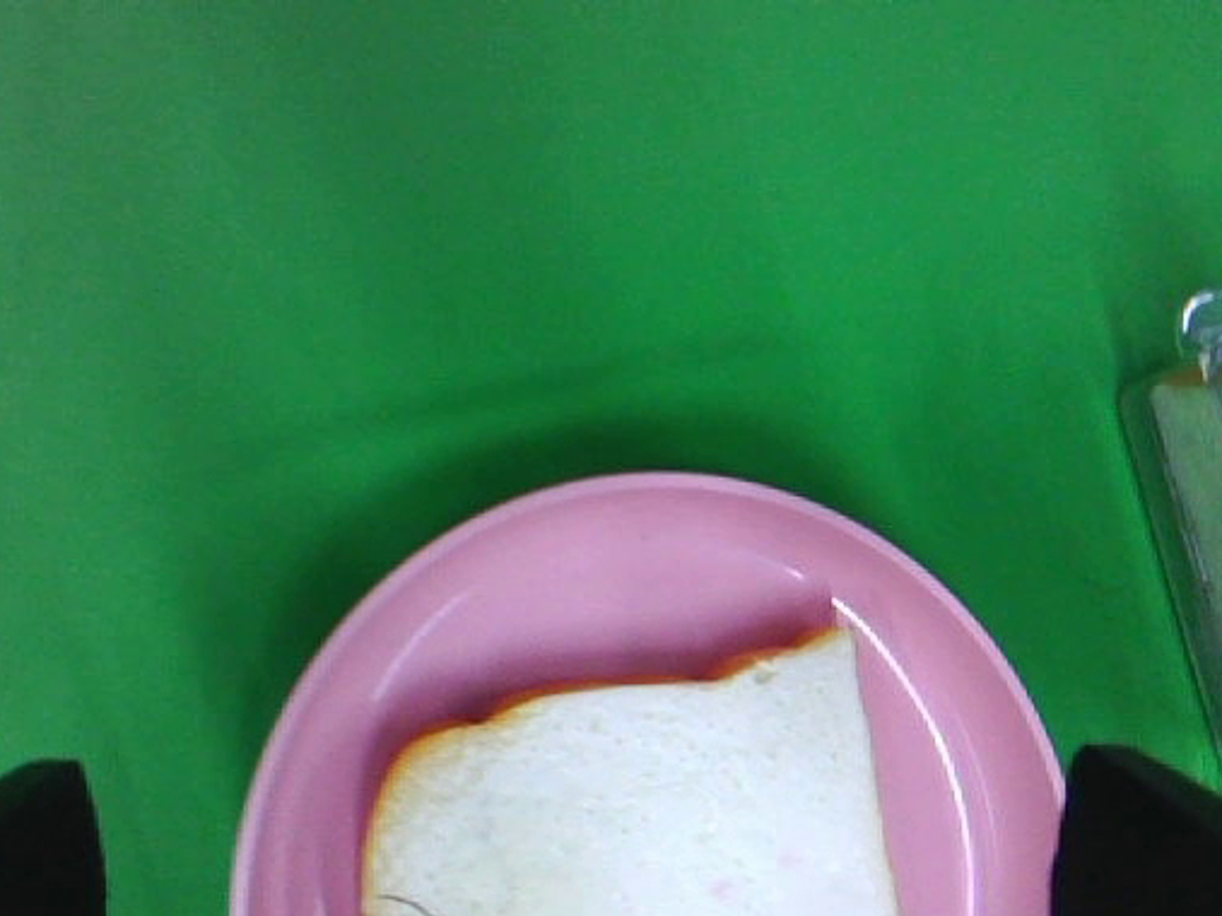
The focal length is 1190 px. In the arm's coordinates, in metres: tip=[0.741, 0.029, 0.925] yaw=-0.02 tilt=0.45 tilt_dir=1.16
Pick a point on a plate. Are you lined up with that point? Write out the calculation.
Plate: pixel (623, 577)
Where the gripper would land: (432, 685)
Offset right in the picture ≈ 0.049 m
Offset up in the picture ≈ 0.027 m
Picture right, in the arm's axes = (cos(yaw), sin(yaw)) = (cos(-0.02), sin(-0.02)) = (1.000, -0.020)
Picture up, in the arm's axes = (-sin(yaw), cos(yaw)) = (0.020, 1.000)
Move = offset right × picture right + offset up × picture up = 0.049 × (1.000, -0.020) + 0.027 × (0.020, 1.000) = (0.050, 0.026) m
New position = tip + move = (0.741, 0.029) + (0.050, 0.026) = (0.791, 0.055) m
Length of the move = √(0.050² + 0.026²) = 0.056 m
Lined up (within 0.02 m)? 0.056 ≥ 0.02, so no
